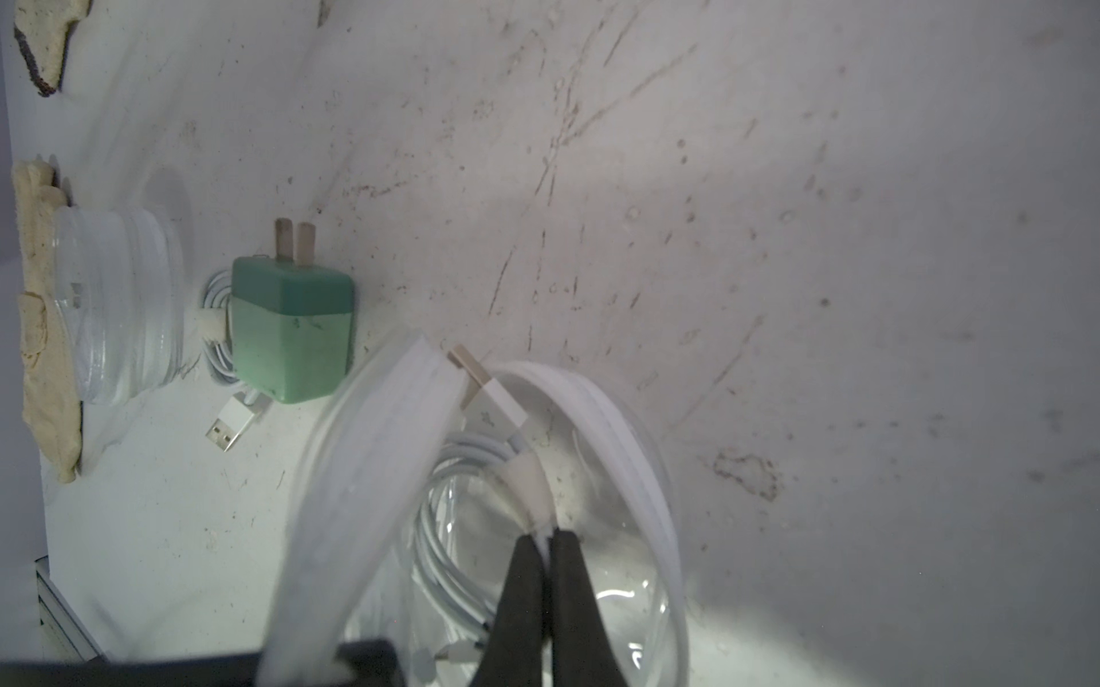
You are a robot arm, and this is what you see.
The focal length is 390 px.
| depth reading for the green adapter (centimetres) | 14 |
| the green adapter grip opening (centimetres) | 5 |
